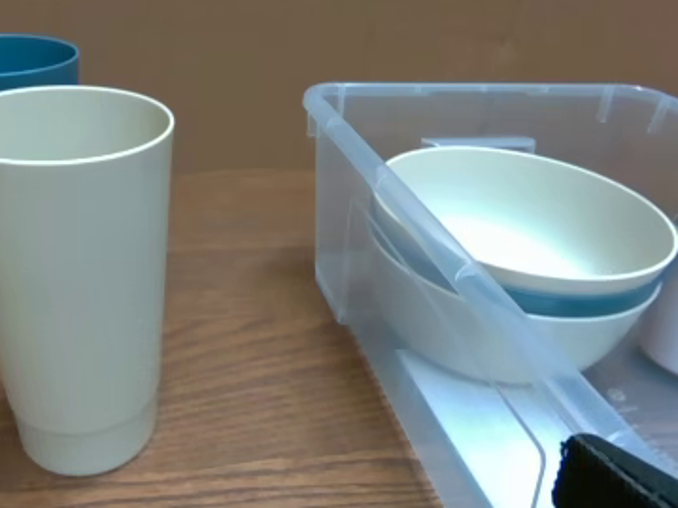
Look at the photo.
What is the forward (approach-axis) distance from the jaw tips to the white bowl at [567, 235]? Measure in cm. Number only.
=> 29.2
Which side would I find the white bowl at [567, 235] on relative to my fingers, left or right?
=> right
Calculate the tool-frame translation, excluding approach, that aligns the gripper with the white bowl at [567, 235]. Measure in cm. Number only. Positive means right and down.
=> 20.1, 10.3
